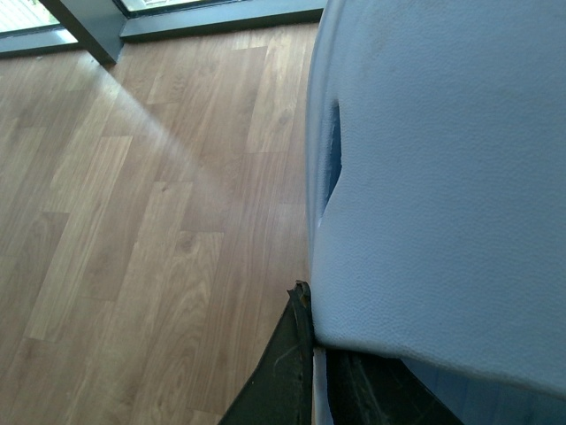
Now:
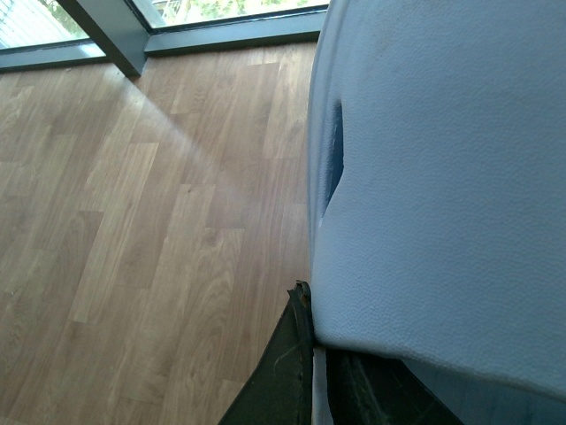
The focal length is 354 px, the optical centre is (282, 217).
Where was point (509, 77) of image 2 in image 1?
moved
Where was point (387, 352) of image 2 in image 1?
on the gripper
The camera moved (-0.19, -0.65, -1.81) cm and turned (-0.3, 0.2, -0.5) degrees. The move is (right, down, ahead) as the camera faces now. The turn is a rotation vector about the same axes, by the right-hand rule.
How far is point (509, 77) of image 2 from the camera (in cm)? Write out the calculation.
In image 1: it moved, so can't triangulate
Depth by eye ≈ 6.3 cm
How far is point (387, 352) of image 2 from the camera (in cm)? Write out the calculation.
In image 1: it moves with the camera, so can't triangulate
Depth by eye ≈ 6.6 cm
